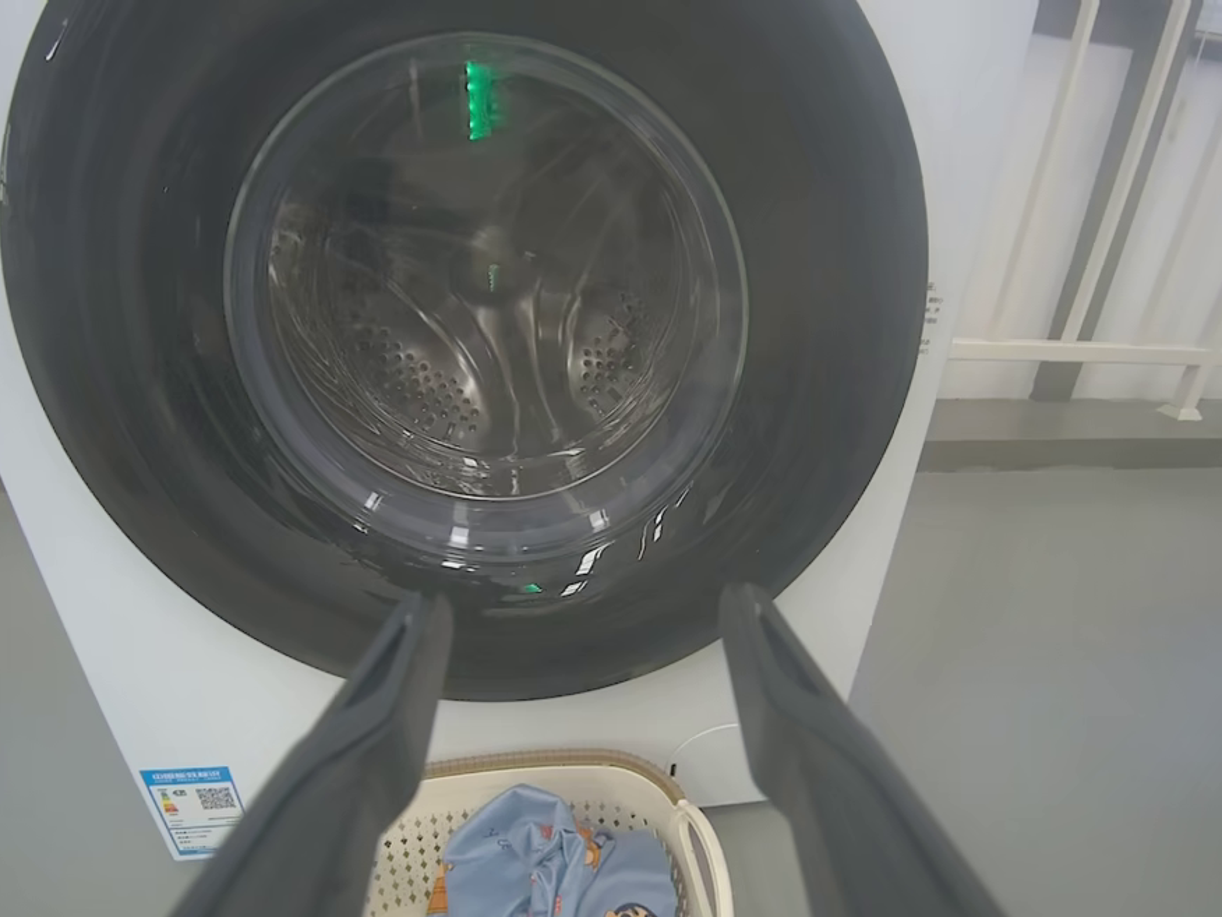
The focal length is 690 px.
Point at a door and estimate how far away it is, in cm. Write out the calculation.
Pixel: (130, 348)
Endpoints: (23, 350), (917, 350)
Apparent size = 917 - 23 = 894 px
Real size ~ 45.6 cm
Distance from the camera = focal length * real size / apparent size = 690 * 45.6 / 894 = 35.2 cm
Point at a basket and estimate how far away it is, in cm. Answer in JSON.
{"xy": [627, 797], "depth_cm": 51.3}
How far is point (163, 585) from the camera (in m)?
0.419
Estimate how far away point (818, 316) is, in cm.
37.5
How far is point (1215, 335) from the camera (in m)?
1.312
